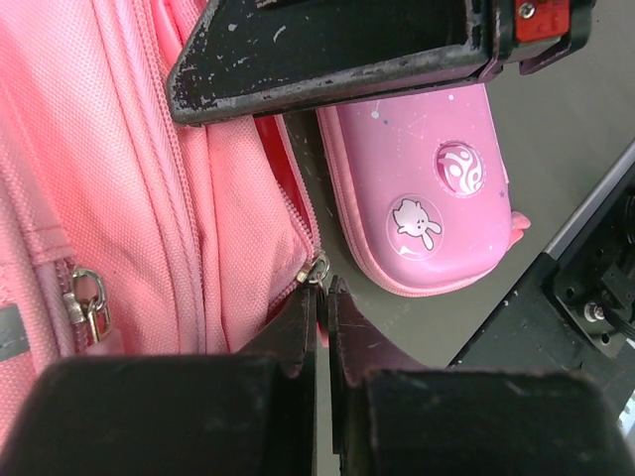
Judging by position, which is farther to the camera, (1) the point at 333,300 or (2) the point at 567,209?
(2) the point at 567,209

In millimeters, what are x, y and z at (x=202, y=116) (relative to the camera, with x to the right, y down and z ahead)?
(-34, -34, 108)

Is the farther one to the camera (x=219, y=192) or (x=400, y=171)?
(x=400, y=171)

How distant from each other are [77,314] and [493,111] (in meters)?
0.27

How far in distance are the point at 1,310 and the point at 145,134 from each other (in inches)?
2.23

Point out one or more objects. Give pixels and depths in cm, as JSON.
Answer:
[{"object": "student bag", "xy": [129, 178], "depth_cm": 10.8}]

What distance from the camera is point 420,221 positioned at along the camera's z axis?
185 millimetres

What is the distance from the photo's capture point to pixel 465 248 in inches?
7.69

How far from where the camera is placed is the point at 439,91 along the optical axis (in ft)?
0.67

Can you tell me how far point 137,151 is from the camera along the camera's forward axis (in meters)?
0.11

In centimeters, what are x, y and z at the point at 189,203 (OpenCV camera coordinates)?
(-4.1, -1.1, 12.0)

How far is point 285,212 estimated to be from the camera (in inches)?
5.01

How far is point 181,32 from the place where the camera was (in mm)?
117

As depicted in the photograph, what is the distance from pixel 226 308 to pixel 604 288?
258mm

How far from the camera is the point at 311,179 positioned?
217 millimetres

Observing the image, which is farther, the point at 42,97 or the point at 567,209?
the point at 567,209

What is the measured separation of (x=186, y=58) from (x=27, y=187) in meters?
0.05

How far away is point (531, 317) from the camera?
0.25 meters
